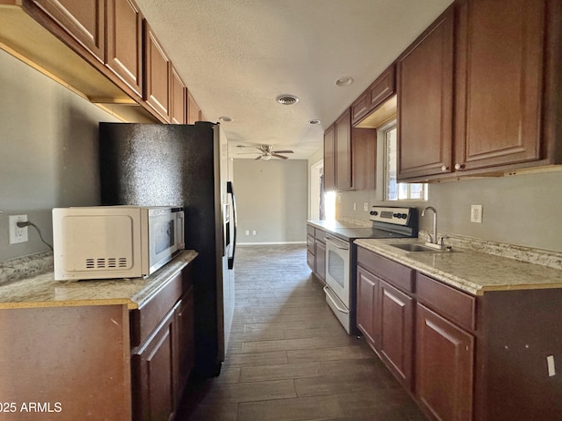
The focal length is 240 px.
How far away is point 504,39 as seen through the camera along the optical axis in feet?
3.77

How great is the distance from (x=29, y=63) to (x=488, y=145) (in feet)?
7.66

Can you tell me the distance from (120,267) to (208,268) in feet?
2.28

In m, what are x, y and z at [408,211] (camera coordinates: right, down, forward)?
(1.16, 0.01, 2.20)

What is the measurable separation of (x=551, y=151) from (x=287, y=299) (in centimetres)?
262

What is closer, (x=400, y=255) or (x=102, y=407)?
(x=102, y=407)

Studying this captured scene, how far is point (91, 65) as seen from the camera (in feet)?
3.64

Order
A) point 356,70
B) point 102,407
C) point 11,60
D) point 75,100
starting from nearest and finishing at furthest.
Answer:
point 102,407 → point 11,60 → point 75,100 → point 356,70

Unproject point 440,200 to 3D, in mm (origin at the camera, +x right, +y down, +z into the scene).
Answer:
(1259, -85, 1909)

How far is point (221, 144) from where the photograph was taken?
1761 mm

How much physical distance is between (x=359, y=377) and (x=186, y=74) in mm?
2846

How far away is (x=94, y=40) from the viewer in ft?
3.55

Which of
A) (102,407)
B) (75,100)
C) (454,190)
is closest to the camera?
(102,407)

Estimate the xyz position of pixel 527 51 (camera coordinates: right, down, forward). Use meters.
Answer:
(1.09, -0.70, 1.06)

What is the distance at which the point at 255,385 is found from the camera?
1645 mm

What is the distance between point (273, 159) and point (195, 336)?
208 inches

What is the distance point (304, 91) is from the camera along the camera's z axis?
2543mm

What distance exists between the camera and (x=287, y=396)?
1.54m

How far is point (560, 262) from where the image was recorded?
115cm

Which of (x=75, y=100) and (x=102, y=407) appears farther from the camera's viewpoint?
(x=75, y=100)

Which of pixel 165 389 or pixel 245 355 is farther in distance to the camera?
pixel 245 355

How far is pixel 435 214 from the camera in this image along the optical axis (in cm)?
173

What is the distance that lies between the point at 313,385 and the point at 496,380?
3.44 ft
